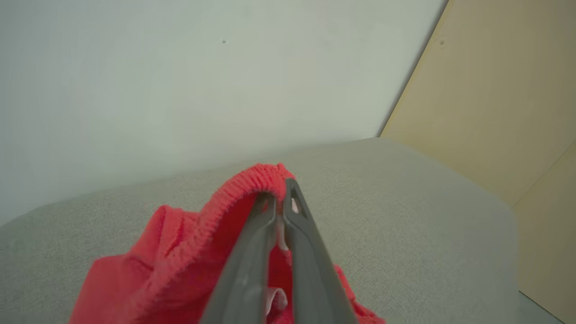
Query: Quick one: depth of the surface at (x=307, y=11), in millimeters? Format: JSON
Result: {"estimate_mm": 455}
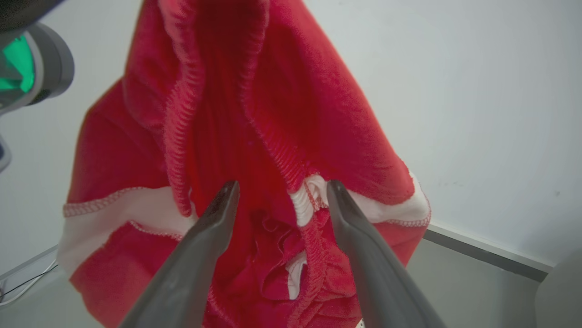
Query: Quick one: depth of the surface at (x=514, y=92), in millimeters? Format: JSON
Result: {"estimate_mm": 412}
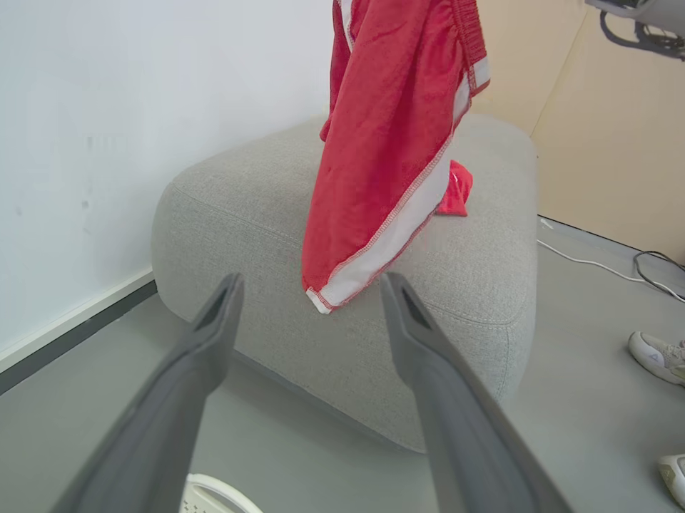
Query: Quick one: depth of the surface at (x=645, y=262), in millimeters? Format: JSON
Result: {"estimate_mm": 1331}
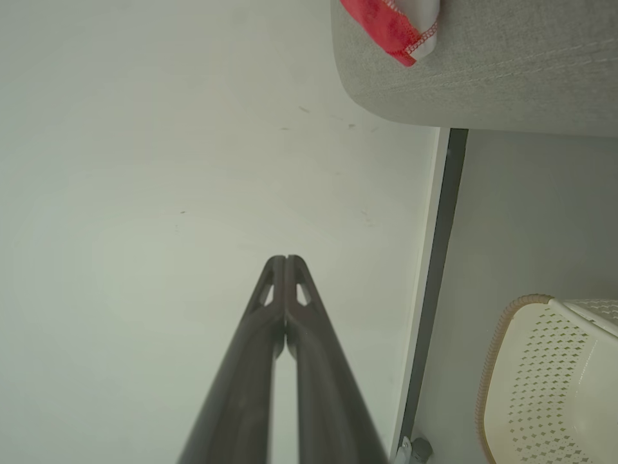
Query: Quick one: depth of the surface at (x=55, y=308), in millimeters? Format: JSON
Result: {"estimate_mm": 651}
